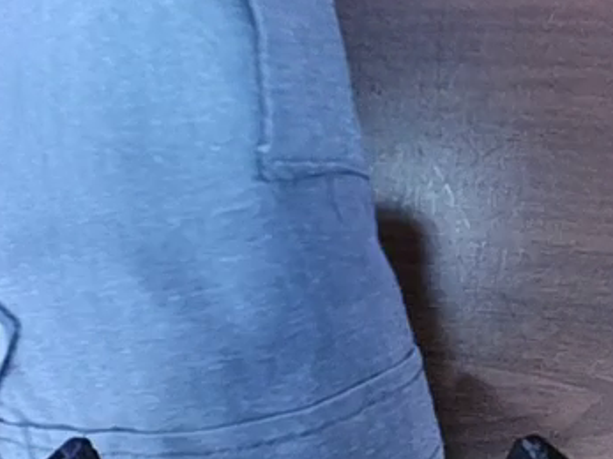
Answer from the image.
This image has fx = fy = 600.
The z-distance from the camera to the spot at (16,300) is 12.8 cm.
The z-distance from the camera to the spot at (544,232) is 16.3 cm.
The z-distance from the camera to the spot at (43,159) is 12.4 cm.
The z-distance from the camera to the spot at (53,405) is 12.3 cm.
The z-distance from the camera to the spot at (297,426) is 10.9 cm.
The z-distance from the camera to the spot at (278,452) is 10.9 cm.
